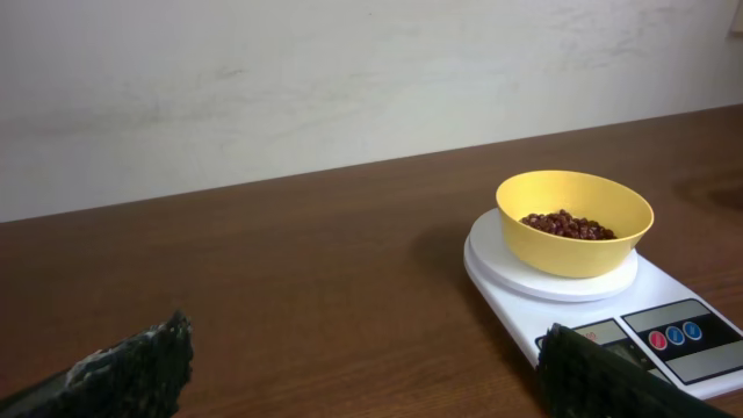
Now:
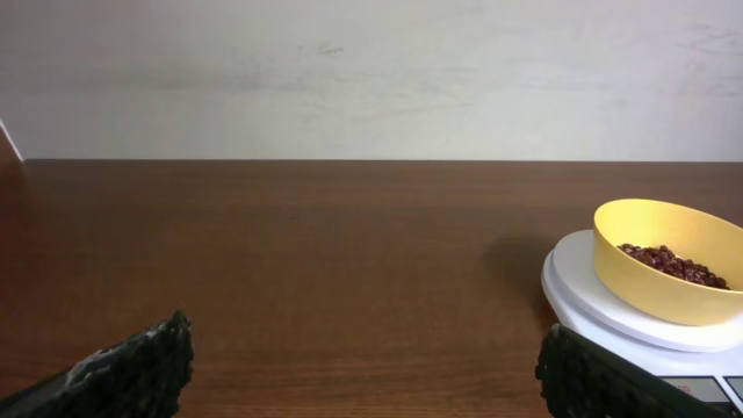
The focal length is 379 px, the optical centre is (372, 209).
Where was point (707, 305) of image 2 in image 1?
[599, 257]
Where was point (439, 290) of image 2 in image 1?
[371, 292]
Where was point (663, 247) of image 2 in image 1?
[562, 211]
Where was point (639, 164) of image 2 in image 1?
[541, 138]
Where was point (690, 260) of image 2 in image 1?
[584, 218]
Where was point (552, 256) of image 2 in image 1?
[469, 238]
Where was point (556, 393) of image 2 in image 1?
on the gripper
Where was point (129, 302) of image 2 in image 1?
[38, 376]
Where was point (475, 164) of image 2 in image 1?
[395, 162]
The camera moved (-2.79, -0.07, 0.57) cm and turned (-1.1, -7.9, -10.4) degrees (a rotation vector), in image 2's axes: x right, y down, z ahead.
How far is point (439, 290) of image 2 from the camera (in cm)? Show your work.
Match in image 1: (371, 292)
Lens distortion: small
Corrected for the turn = (371, 292) rotated by (1.1, 7.9, 10.4) degrees = (409, 288)
Disparity in x = 409 - 439 = -30 px
Pixels from centre = 409 - 372 = 37 px
Depth = (focal length × move right - pixels from centre × move ahead) / disparity = (379 × (-2.79) - 37 × 0.57) / (-30) = (-1057.41 - 21.09) / (-30) = -1078.5 / (-30) = 36.0 cm
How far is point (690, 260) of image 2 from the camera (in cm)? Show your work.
Match in image 1: (584, 218)
Lens distortion: small
Corrected for the turn = (584, 218) rotated by (1.1, 7.9, 10.4) degrees = (653, 258)
Disparity in x = 653 - 690 = -37 px
Pixels from centre = 653 - 372 = 281 px
Depth = (focal length × move right - pixels from centre × move ahead) / disparity = (379 × (-2.79) - 281 × 0.57) / (-37) = (-1057.41 - 160.17) / (-37) = -1217.58 / (-37) = 32.9 cm
